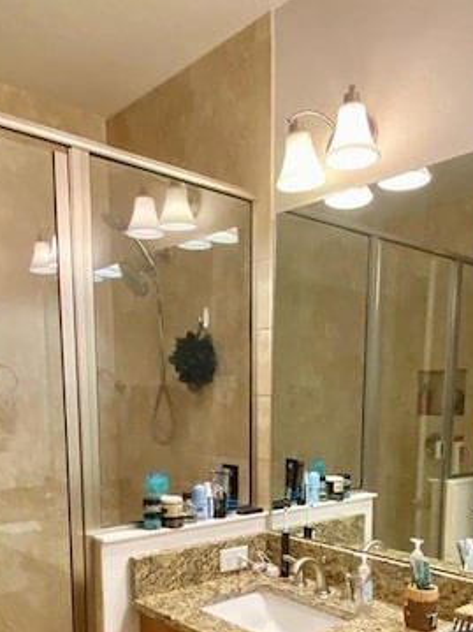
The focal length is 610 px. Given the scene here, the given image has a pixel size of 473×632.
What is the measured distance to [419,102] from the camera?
1788 mm

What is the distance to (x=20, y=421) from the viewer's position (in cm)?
206

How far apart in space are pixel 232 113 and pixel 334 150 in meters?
0.58

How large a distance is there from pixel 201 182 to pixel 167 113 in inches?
21.1

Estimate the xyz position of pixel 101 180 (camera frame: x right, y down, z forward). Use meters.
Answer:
(-0.39, -0.35, 1.92)

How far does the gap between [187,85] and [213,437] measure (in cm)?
124

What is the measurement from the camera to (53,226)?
1.85 metres

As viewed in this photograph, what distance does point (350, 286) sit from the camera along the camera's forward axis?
2.00 m

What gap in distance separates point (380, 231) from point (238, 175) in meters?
0.57

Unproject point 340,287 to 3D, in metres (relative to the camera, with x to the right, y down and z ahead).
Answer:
(0.33, -0.06, 2.02)

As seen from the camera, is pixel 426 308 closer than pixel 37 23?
Yes

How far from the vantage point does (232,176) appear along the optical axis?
2264 millimetres

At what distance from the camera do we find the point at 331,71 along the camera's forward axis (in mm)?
1994

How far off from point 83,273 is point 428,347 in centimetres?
98

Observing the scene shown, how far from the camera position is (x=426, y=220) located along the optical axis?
70.3 inches

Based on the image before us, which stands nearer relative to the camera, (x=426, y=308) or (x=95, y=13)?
(x=426, y=308)

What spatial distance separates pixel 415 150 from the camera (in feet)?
5.85

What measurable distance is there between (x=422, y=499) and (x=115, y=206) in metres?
1.30

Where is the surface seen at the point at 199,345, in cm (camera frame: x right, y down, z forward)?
(-13, 13, 227)

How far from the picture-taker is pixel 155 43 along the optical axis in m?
2.33
